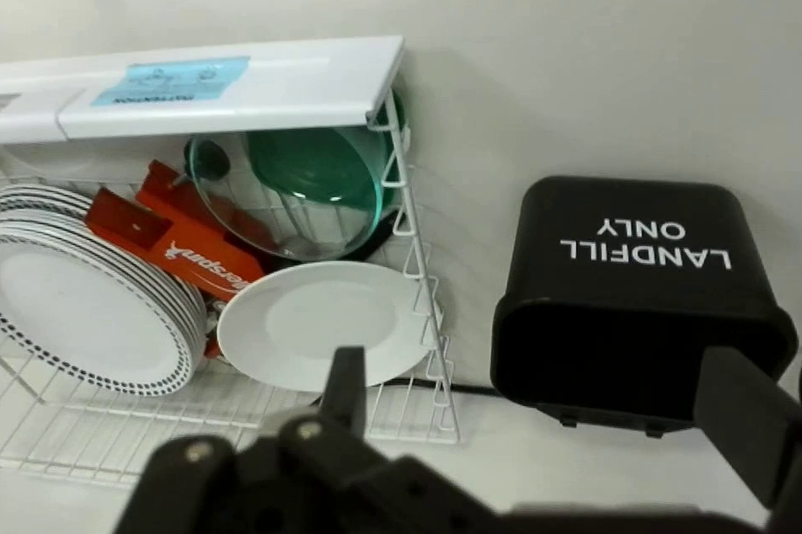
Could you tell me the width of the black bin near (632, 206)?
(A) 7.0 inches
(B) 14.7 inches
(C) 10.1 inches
A
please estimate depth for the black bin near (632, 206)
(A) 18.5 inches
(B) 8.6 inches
A
